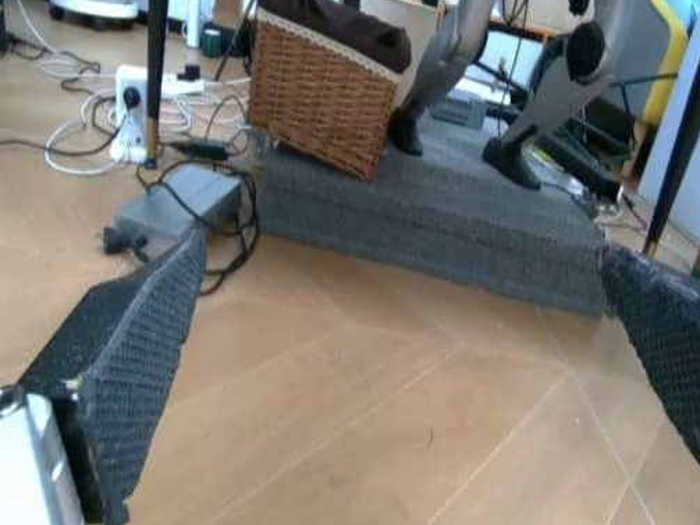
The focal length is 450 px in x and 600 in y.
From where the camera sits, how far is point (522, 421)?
2.219ft

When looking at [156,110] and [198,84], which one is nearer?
[156,110]

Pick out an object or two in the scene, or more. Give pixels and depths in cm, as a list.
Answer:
- wicker basket (329, 99): 91.2 cm

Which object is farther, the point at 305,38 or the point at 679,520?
the point at 305,38

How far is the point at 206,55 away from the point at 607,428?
2083mm

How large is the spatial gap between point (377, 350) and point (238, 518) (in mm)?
316

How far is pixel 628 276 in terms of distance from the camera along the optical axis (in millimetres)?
103

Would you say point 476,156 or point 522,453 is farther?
point 476,156

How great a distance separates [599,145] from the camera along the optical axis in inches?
79.40

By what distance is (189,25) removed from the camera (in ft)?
7.370

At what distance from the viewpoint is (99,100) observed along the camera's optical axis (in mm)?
1366

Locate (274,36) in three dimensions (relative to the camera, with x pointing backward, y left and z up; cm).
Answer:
(-88.0, 14.8, 33.5)

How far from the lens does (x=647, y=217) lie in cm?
158.4

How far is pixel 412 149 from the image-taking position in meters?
1.178

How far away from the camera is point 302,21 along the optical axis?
86.4cm

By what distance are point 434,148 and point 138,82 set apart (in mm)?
776

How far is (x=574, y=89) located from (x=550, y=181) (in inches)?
9.90

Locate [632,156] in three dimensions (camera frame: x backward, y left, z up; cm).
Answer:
(-195.0, -124.5, 34.9)
